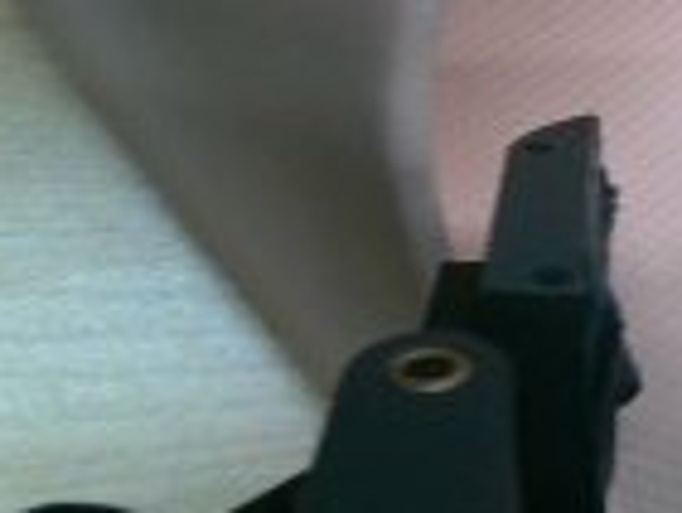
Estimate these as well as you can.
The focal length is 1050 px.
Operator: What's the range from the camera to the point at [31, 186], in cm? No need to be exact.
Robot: about 14 cm
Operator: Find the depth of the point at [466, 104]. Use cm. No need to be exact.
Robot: about 15 cm
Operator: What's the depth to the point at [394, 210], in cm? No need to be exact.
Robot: about 9 cm
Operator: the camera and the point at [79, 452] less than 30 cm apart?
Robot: yes
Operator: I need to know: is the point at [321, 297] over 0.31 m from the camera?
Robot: no
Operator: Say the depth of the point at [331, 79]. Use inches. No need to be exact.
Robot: about 4 in
